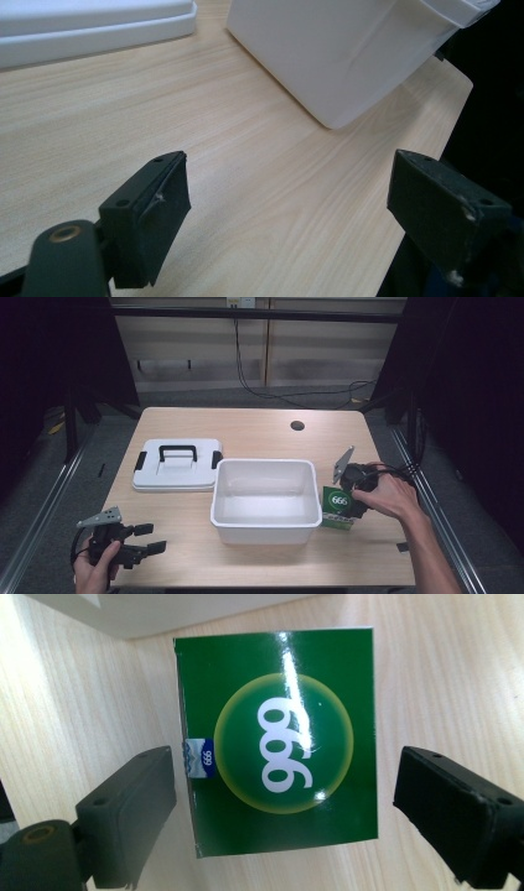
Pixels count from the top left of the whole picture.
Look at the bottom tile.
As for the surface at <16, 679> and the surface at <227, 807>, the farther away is the surface at <16, 679>.
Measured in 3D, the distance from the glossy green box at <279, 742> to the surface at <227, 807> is 3.3 centimeters.
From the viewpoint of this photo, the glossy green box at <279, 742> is 10.5 centimeters away.
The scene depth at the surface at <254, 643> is 10.0 centimeters.
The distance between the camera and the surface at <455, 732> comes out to 18.5 centimeters.
